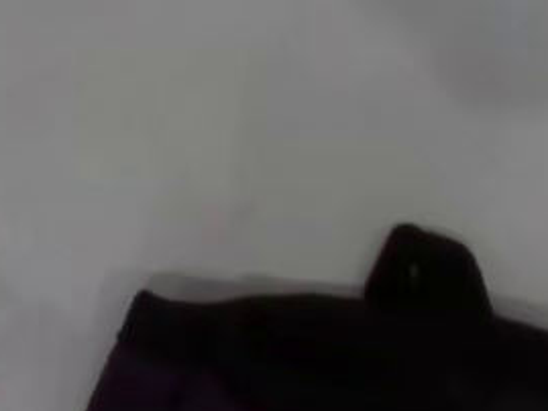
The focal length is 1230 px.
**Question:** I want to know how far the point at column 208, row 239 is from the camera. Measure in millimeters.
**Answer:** The camera is 211 millimeters from the point at column 208, row 239.

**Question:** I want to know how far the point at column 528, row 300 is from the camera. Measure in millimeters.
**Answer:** The camera is 215 millimeters from the point at column 528, row 300.

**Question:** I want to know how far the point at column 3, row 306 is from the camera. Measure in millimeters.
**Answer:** The camera is 211 millimeters from the point at column 3, row 306.

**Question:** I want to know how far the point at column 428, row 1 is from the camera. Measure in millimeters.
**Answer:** The camera is 207 millimeters from the point at column 428, row 1.

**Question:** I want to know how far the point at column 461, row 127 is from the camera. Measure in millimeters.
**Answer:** The camera is 210 millimeters from the point at column 461, row 127.

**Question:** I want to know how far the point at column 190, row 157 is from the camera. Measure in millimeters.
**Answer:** The camera is 209 millimeters from the point at column 190, row 157.

